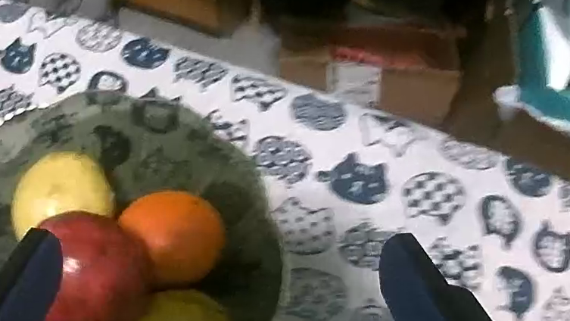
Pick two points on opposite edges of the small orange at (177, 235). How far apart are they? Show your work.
Actual size ~ 5.6 cm
Edge pixels: (155, 192), (201, 279)
Size in the image = sqrt((201 - 155)**2 + (279 - 192)**2) = 98 px
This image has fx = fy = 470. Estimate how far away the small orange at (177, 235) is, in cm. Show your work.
Distance from the camera = focal length * actual size / size in the image = 470 * 5.6 / 98 = 26.9 cm
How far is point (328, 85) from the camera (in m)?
0.649
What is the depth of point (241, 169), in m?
0.295
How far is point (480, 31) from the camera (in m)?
0.579
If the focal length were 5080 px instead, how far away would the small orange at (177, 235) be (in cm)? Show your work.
Distance from the camera = focal length * actual size / size in the image = 5080 * 5.6 / 98 = 290.3 cm
